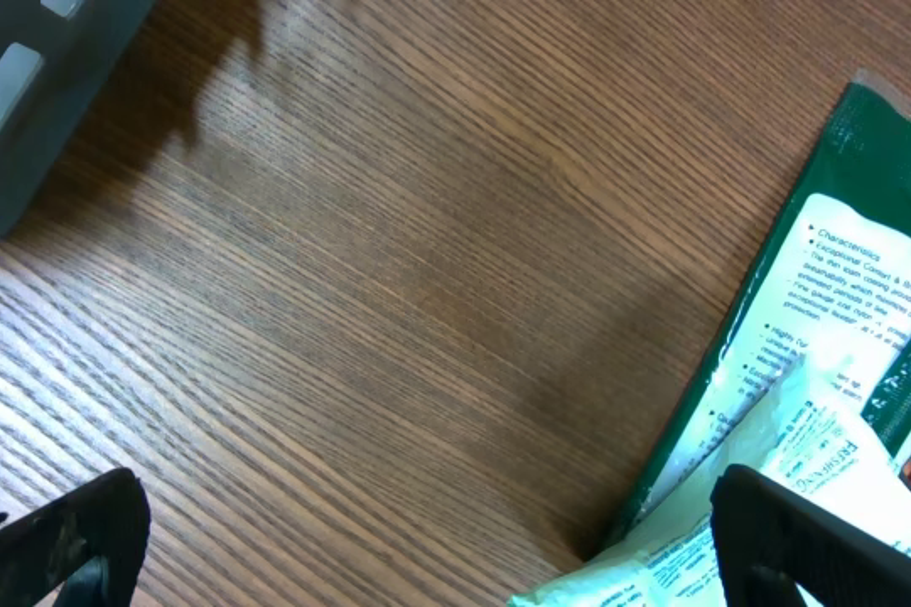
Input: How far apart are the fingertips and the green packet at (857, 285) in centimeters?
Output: 16.4
